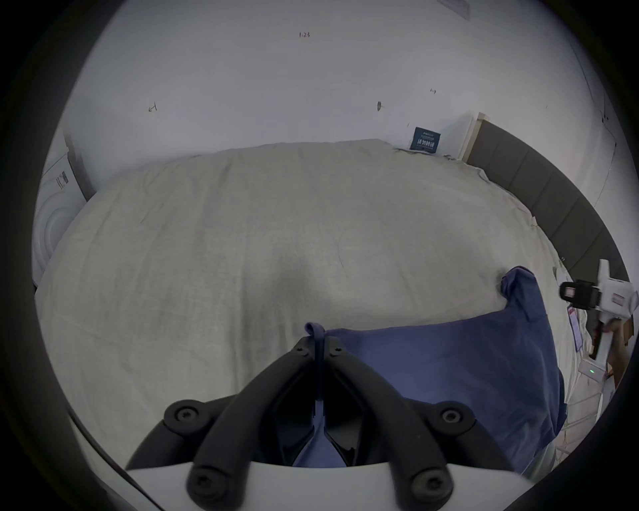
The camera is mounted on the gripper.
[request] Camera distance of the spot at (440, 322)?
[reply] 8.7 inches.
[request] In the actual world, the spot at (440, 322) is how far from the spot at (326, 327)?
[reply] 6.4 inches.
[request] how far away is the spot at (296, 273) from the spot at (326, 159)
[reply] 16.4 inches.
